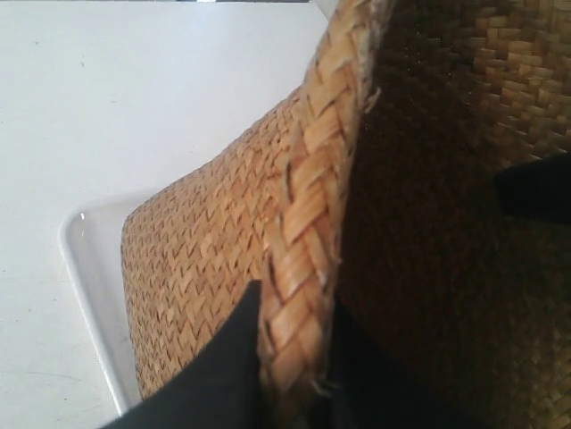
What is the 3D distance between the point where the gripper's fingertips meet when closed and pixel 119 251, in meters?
0.28

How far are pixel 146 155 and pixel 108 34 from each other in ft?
0.53

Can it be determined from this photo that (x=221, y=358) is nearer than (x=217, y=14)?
Yes

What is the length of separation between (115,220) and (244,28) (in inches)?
13.68

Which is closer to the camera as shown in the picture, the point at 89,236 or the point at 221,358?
the point at 221,358

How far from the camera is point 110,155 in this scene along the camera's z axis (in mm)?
412

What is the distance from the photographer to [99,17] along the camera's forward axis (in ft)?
1.63

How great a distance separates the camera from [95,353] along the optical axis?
32.4cm

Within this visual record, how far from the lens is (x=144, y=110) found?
0.46 metres

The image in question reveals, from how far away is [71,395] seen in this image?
30.6cm

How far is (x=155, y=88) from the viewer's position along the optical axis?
479 mm

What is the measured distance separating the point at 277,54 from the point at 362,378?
0.57m

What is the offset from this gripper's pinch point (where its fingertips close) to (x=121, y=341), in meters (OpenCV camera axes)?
(-0.122, 0.078, 0.211)

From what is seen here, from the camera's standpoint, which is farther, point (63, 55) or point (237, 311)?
point (63, 55)

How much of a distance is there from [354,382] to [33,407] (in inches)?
12.04

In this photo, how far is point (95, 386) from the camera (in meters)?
0.31

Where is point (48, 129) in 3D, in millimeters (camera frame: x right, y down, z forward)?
(-211, -59, 399)

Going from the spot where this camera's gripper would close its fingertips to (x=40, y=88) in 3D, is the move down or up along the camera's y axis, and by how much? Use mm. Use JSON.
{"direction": "up", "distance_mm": 131}

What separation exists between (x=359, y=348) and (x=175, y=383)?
0.03 m

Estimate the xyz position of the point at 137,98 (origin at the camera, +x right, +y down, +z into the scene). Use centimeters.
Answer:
(-15.2, -10.0, 46.1)

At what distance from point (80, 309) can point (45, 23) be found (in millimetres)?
303

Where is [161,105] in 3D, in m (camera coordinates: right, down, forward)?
(-0.131, -0.094, 0.469)

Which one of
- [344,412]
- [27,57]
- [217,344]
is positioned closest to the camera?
[344,412]

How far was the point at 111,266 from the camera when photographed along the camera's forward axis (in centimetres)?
35.6

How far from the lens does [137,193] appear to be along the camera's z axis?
40.3 cm

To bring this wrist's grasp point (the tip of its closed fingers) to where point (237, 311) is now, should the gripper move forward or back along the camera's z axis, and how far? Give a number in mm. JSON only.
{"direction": "back", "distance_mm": 22}

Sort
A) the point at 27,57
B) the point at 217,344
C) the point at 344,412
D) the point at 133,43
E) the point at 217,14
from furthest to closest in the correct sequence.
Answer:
1. the point at 217,14
2. the point at 133,43
3. the point at 27,57
4. the point at 217,344
5. the point at 344,412
